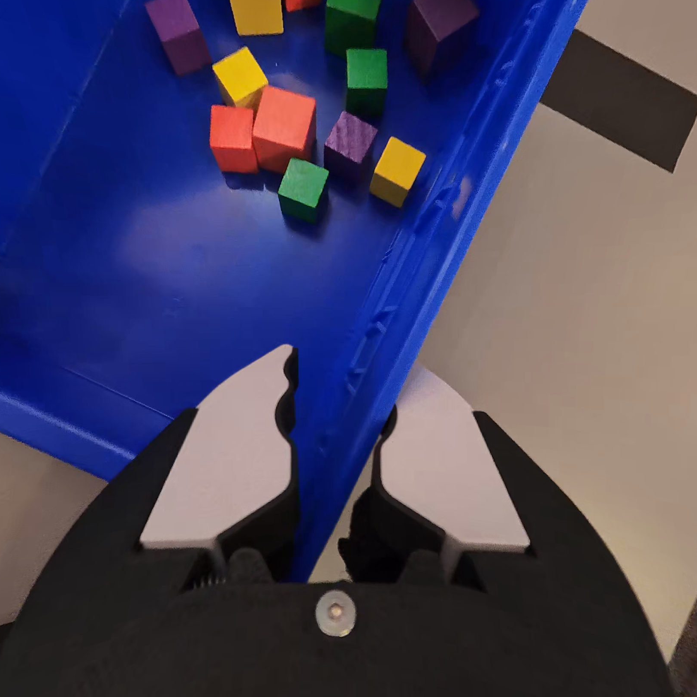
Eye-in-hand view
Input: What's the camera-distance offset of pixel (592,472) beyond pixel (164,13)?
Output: around 2.7 cm
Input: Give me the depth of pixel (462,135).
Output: around 15.0 cm
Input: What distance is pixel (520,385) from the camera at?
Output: around 20.0 cm
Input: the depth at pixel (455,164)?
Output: around 13.9 cm
